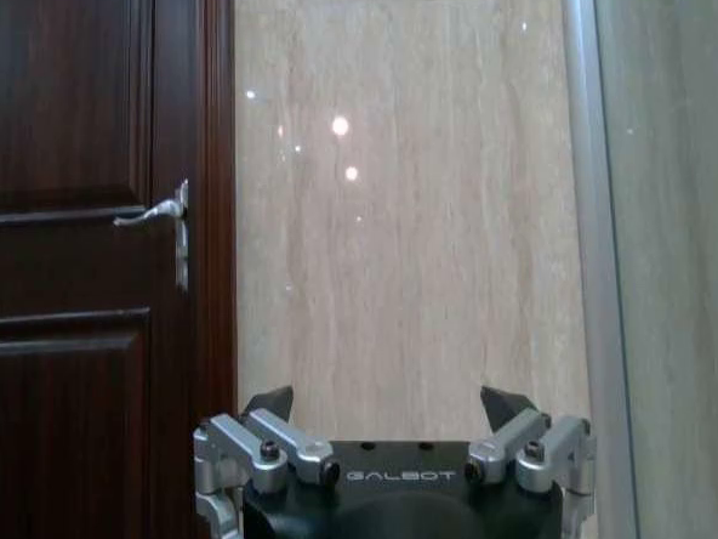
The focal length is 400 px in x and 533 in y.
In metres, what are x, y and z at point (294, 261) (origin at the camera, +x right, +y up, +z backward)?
(-0.092, 0.009, -0.563)

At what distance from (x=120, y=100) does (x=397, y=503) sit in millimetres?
777

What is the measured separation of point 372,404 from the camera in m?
0.54

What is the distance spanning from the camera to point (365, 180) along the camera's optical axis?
56.6 cm

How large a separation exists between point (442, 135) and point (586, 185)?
0.679 feet

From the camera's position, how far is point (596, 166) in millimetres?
522

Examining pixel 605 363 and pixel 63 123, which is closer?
pixel 605 363

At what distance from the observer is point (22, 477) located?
2.155 ft

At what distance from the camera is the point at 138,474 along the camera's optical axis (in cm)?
64.8

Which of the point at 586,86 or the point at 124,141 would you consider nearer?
the point at 586,86

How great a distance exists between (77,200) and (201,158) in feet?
0.95

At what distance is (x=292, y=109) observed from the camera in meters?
0.58

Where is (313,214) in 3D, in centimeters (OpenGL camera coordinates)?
(-6.5, 6.1, -56.7)

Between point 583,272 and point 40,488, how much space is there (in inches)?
35.06

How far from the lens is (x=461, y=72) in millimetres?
571

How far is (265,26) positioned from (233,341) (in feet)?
1.17

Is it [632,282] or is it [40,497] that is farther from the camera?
[40,497]

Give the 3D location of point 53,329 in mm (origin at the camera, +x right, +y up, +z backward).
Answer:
(-518, -77, -671)

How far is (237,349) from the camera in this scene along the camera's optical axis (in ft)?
1.81

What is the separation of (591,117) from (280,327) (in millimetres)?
486

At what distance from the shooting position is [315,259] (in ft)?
1.84
